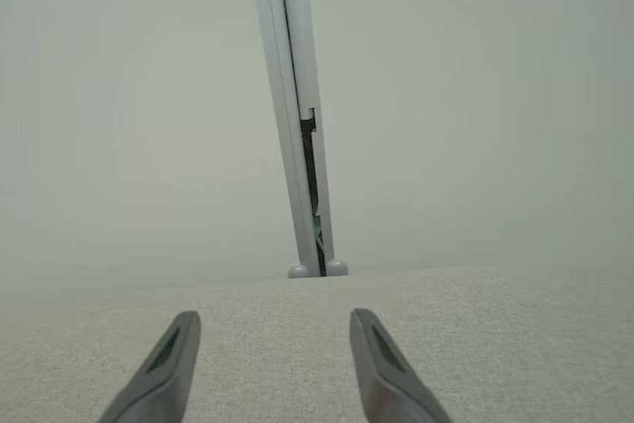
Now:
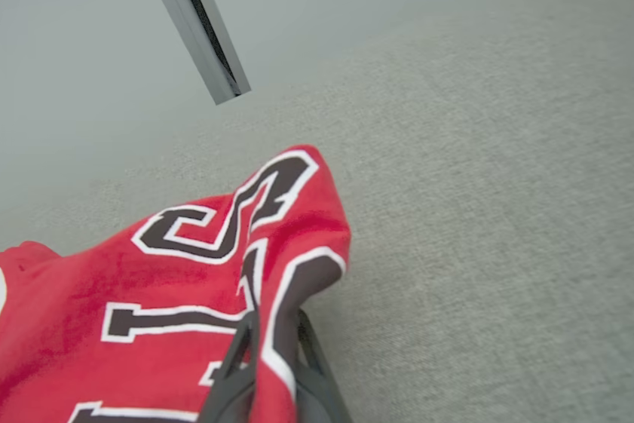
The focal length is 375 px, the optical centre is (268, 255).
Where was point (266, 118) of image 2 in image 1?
hidden
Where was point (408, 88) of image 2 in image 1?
[528, 365]
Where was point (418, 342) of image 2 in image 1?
out of view
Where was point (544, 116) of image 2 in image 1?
out of view
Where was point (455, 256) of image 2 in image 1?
out of view
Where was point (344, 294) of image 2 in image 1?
out of view
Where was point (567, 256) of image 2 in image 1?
out of view
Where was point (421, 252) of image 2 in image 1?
out of view
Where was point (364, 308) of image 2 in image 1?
out of view
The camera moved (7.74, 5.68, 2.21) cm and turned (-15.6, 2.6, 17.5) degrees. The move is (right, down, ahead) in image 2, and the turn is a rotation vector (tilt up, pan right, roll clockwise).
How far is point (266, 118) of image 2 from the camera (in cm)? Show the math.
Match in image 1: hidden, so can't triangulate
Depth by eye ≈ 28.2 cm
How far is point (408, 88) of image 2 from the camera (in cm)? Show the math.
Match in image 1: (528, 365)
Lens distortion: small
Without the rotation = (528, 365) rotated by (15.6, -2.6, -17.5) degrees = (505, 184)
Shift in x = 505 - 408 = 97 px
Pixels from centre = 505 - 268 = 237 px
Depth = (focal length * move right - pixels from centre * move ahead) / shift = (375 * 7.74 - 237 * 2.21) / 97 = (2902.5 - 523.77) / 97 = 2378.73 / 97 = 24.5 cm
